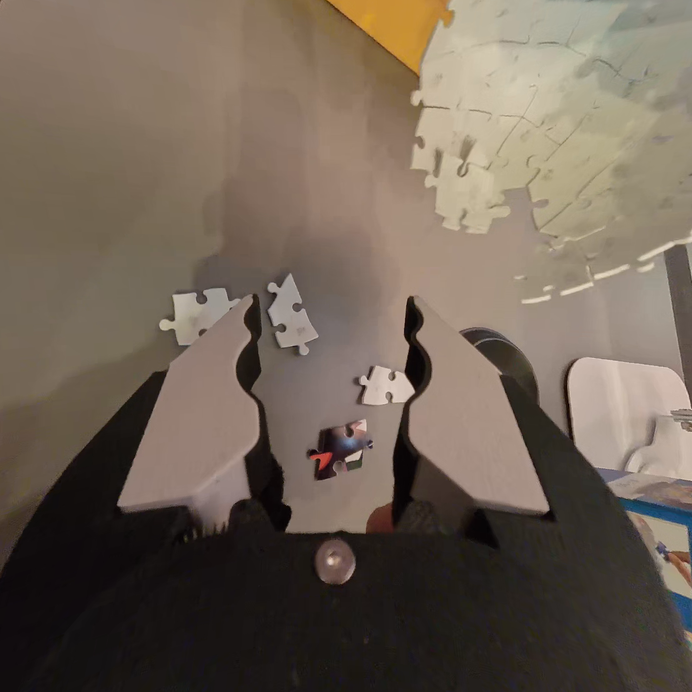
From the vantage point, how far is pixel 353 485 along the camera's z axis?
19.7 centimetres

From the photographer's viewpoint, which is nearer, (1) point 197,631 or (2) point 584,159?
(1) point 197,631

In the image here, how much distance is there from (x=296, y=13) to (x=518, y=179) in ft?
0.690

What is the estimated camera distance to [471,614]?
4.7 centimetres

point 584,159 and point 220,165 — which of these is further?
point 220,165

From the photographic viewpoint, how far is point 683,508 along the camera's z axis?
0.165 m

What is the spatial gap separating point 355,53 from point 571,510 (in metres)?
0.317

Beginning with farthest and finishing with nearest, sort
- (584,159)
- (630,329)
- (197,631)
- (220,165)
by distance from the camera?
(630,329) → (220,165) → (584,159) → (197,631)

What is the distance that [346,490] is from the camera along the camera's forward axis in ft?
0.641

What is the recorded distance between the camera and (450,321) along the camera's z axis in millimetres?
245

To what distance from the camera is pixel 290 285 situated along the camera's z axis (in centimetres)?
19.7

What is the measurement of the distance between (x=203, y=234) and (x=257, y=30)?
0.158 metres

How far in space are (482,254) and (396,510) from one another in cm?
19.8

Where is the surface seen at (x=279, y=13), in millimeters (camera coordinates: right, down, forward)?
(-48, -237, 225)

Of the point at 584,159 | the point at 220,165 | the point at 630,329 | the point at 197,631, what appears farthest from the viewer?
the point at 630,329

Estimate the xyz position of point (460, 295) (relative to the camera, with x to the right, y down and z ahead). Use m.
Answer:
(0.084, -0.039, 0.253)

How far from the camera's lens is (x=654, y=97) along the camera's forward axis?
5.41 inches

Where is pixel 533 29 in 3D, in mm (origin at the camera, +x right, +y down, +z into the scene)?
(78, -133, 138)

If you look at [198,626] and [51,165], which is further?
[51,165]

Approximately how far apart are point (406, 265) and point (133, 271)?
168mm

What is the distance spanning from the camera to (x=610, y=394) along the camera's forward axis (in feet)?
0.976

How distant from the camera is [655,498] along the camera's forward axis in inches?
7.03

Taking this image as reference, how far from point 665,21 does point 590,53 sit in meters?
0.023
